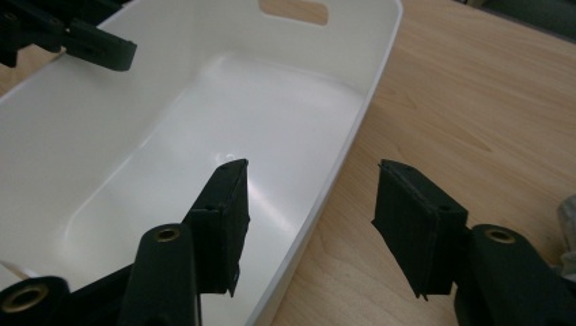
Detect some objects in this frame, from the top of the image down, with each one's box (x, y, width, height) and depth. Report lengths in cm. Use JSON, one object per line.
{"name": "white plastic bin", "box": [0, 0, 402, 325], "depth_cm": 23.9}
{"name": "gray cylindrical object", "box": [558, 194, 18, 59], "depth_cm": 17.7}

